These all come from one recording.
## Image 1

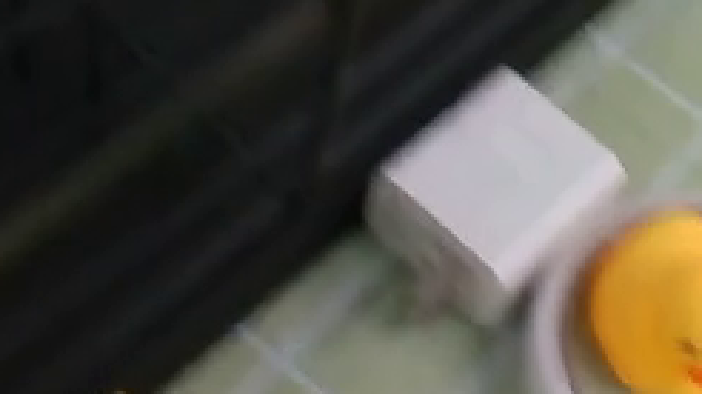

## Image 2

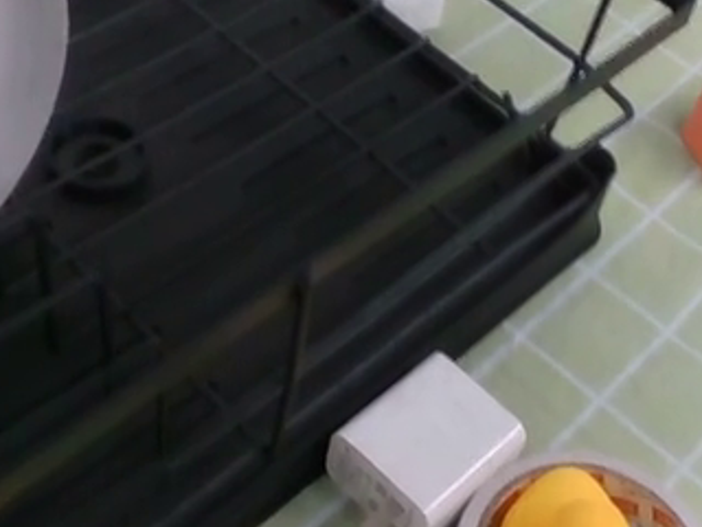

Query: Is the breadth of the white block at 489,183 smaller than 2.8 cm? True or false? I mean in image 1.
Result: False.
